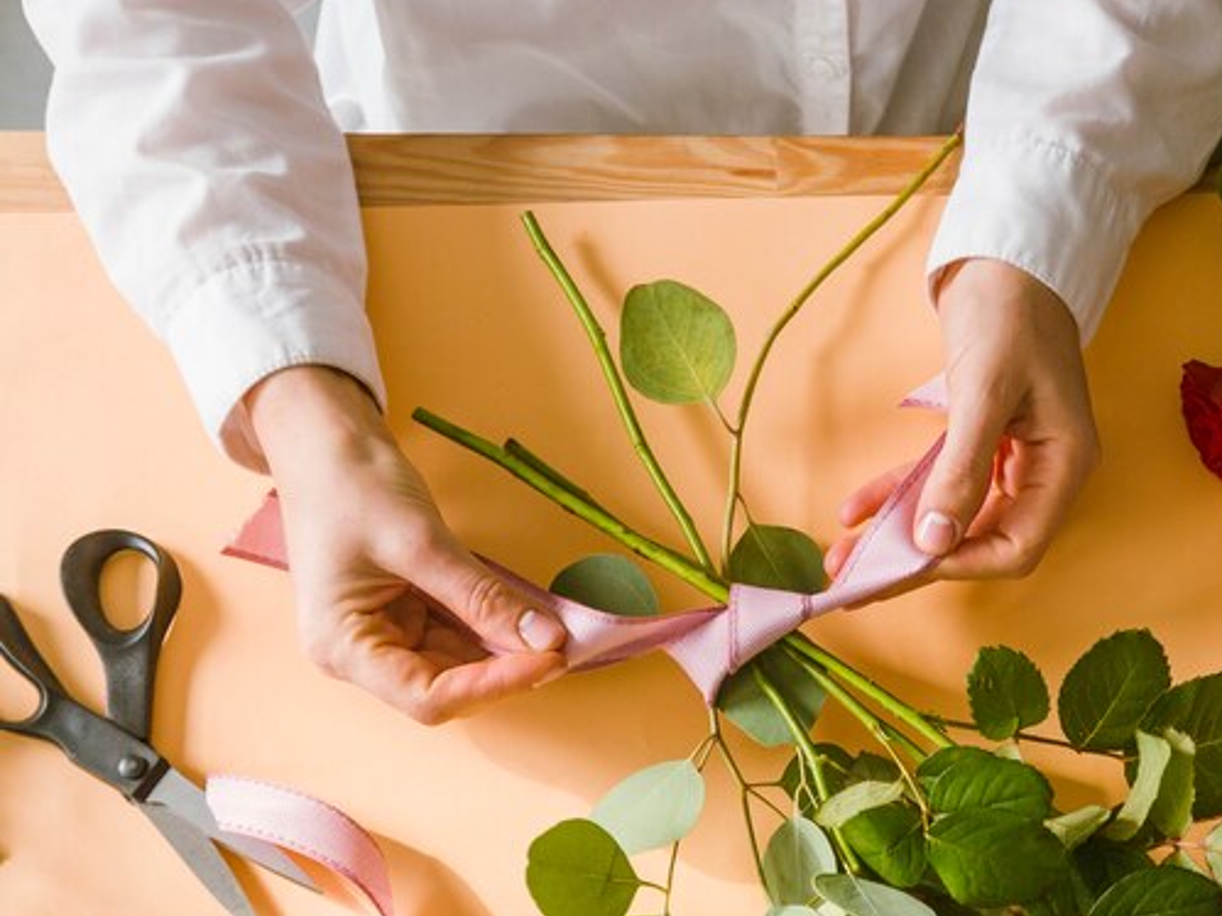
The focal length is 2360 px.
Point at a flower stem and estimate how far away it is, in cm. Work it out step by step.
Location: (618, 390)
Edges: (530, 214), (708, 569)
Apparent size = √((708 - 530)² + (569 - 214)²) = 397 px
Actual size ≈ 15.5 cm
Depth = focal length × actual size / apparent size = 2360 × 15.5 / 397 = 92.1 cm
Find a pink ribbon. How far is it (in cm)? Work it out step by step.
Location: (696, 625)
Edges: (226, 552), (931, 562)
Apparent size = √((931 - 226)² + (562 - 552)²) = 705 px
Actual size ≈ 26.2 cm
Depth = focal length × actual size / apparent size = 2360 × 26.2 / 705 = 87.7 cm
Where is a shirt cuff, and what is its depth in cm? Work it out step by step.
Location: (265, 339)
Edges: (182, 375), (361, 300)
Apparent size = √((361 - 182)² + (375 - 300)²) = 194 px
Actual size ≈ 7.4 cm
Depth = focal length × actual size / apparent size = 2360 × 7.4 / 194 = 90.0 cm
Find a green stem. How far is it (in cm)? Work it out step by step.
Location: (672, 562)
Edges: (417, 410), (951, 743)
Apparent size = √((951 - 417)² + (743 - 410)²) = 629 px
Actual size ≈ 24.4 cm
Depth = focal length × actual size / apparent size = 2360 × 24.4 / 629 = 91.5 cm
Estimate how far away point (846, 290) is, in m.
0.959
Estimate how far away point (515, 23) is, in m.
1.030
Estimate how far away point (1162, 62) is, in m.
0.939
